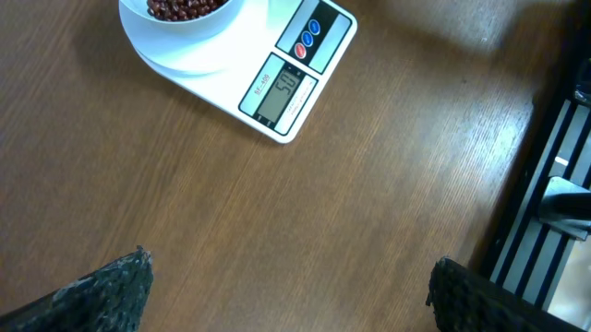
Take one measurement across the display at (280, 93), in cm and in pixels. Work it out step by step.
Real size: about 5.1 cm
Endpoints: (266, 118), (292, 74)
Size in the image = sqrt((292 - 266)^2 + (118 - 74)^2) = 51 px
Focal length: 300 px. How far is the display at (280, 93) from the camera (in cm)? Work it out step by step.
Depth = focal length * real size / size in the image = 300 * 5.1 / 51 = 30.0 cm
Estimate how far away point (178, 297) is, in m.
0.296
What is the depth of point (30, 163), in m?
0.310
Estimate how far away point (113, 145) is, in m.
0.311
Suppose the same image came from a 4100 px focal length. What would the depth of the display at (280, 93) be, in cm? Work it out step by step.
Depth = focal length * real size / size in the image = 4100 * 5.1 / 51 = 410.0 cm
